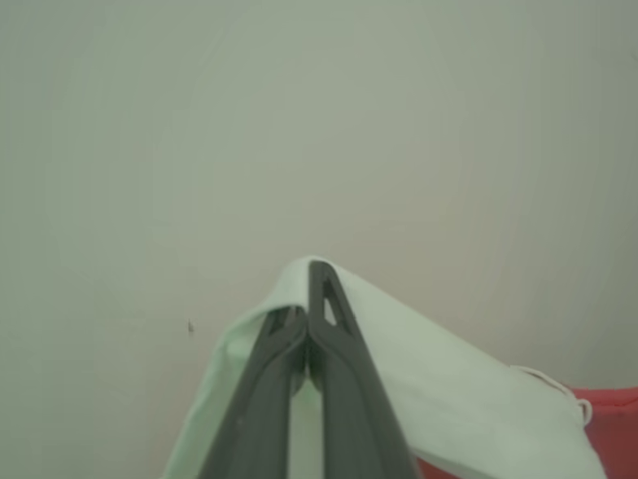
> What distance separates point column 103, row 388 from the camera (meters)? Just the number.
0.322
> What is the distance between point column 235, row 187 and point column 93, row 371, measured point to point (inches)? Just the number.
7.7
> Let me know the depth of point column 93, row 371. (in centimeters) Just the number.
31.6
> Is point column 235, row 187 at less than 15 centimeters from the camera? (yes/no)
No
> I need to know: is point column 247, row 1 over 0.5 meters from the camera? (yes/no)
No
